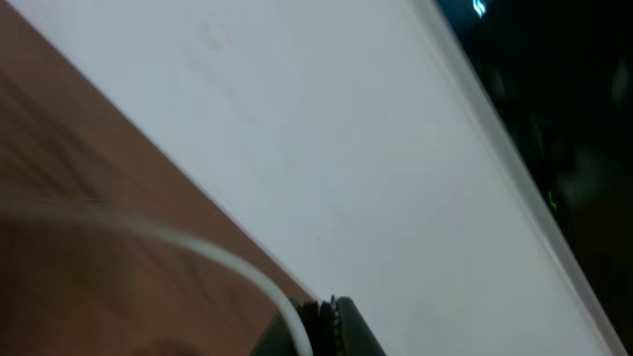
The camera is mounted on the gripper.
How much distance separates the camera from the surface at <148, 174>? Approximately 478 millimetres
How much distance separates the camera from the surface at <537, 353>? Approximately 640 millimetres
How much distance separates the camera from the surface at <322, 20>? Approximately 390 millimetres
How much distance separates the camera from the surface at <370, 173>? Approximately 484 millimetres
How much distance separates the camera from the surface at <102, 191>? Approximately 416 millimetres
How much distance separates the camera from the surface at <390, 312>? Approximately 632 millimetres
